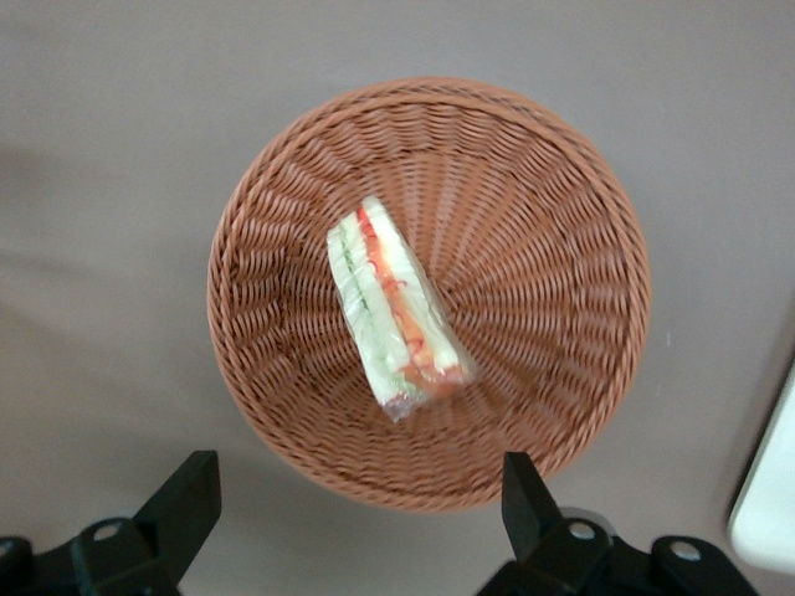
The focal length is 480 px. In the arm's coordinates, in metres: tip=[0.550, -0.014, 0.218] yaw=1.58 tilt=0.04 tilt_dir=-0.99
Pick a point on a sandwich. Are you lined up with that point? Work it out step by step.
Sandwich: pixel (396, 311)
Spot straight below the gripper: (383, 371)
Offset right in the image ≈ 0.007 m
Offset up in the image ≈ 0.028 m
Image right, in the arm's axes = (cos(yaw), sin(yaw)) = (cos(1.58), sin(1.58)) = (-0.009, 1.000)
Image up, in the arm's axes = (-sin(yaw), cos(yaw)) = (-1.000, -0.009)
Move = offset right × image right + offset up × image up = 0.007 × (-0.009, 1.000) + 0.028 × (-1.000, -0.009) = (-0.028, 0.007) m
Goal = tip + move = (0.550, -0.014) + (-0.028, 0.007) = (0.522, -0.007) m
Length of the move = √((-0.028)² + 0.007²) = 0.029 m
Lined up (within 0.02 m)? 0.029 ≥ 0.02, so no
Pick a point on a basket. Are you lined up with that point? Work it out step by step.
Basket: pixel (567, 311)
Spot straight below the gripper: (383, 371)
Offset right in the image ≈ 0.129 m
Offset up in the image ≈ 0.008 m
Image right, in the arm's axes = (cos(yaw), sin(yaw)) = (cos(1.58), sin(1.58)) = (-0.009, 1.000)
Image up, in the arm's axes = (-sin(yaw), cos(yaw)) = (-1.000, -0.009)
Move = offset right × image right + offset up × image up = 0.129 × (-0.009, 1.000) + 0.008 × (-1.000, -0.009) = (-0.009, 0.129) m
Goal = tip + move = (0.550, -0.014) + (-0.009, 0.129) = (0.541, 0.115) m
Length of the move = √((-0.009)² + 0.129²) = 0.129 m
Lined up (within 0.02 m)? 0.129 ≥ 0.02, so no
